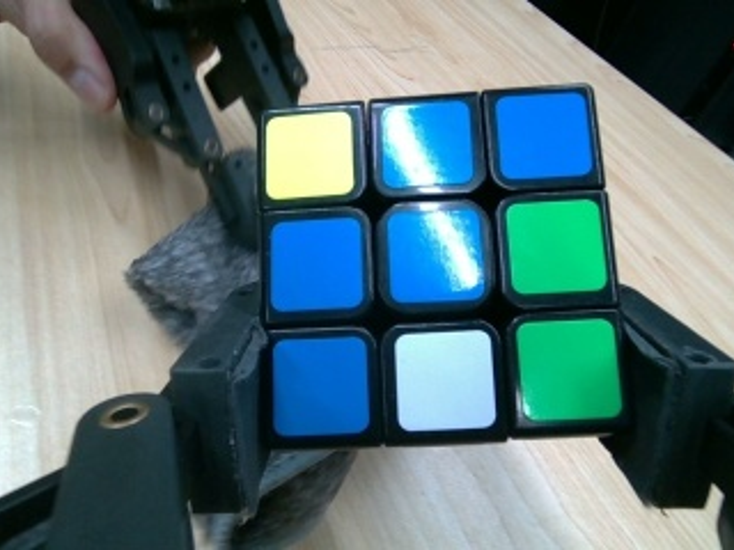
Q: Which one is more in the foreground, the spot at <310, 409> or the spot at <427, 461>?
A: spot at <310, 409>
Q: I'm trying to figure out if the spot at <487, 177> or the spot at <638, 35> is closer to the camera. Which?
A: spot at <487, 177>
Q: Distance of the spot at <432, 367> from the lens in m?
A: 0.076
Q: Is the distance from the camera to the spot at <423, 74> greater than the distance to the spot at <40, 271>? (Y/N)
A: Y
